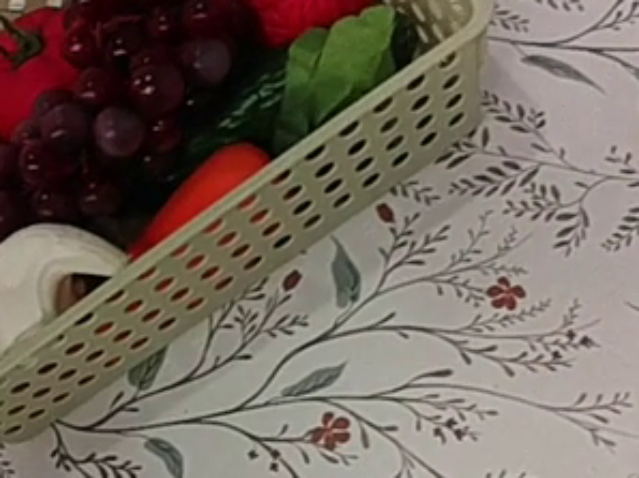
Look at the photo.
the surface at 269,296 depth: 32 cm
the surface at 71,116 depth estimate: 26 cm
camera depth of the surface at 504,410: 28 cm
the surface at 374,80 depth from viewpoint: 28 cm
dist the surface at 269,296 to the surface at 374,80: 10 cm
